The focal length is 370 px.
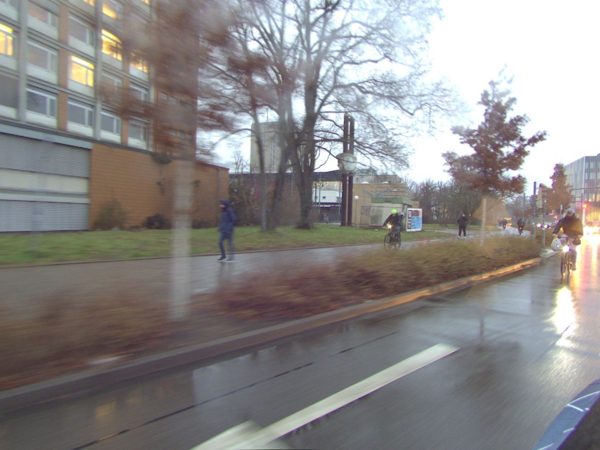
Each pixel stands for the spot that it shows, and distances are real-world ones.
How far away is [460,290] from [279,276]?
5594mm

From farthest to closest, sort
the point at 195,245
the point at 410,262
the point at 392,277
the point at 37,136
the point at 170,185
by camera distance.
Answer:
the point at 170,185
the point at 37,136
the point at 195,245
the point at 410,262
the point at 392,277

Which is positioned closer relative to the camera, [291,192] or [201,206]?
[201,206]

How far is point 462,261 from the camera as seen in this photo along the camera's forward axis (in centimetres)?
1028

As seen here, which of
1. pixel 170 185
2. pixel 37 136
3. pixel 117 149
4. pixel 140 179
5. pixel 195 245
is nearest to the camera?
pixel 195 245

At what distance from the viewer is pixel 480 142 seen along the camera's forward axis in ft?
42.5

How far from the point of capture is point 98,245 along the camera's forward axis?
35.9 feet

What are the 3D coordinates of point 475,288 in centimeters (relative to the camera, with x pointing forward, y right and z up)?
(1016, 464, -162)

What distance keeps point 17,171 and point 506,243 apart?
829 inches

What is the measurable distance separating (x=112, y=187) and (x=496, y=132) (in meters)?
19.3

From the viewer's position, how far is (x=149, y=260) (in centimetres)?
981

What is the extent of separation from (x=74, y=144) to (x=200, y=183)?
10120 millimetres

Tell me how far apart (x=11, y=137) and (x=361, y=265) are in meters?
17.4

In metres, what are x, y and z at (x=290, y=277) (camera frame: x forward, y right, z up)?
(6.96, -0.20, -0.94)

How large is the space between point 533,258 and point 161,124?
14506 millimetres

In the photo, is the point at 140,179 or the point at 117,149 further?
the point at 140,179

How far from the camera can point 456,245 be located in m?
10.8

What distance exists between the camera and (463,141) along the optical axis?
1380 centimetres

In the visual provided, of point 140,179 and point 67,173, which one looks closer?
point 67,173

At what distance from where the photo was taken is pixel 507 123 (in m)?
12.3

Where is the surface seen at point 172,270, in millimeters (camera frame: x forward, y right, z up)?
(8606, -3000, -1036)

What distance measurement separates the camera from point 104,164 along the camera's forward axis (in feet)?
67.3

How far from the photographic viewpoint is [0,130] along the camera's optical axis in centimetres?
1570
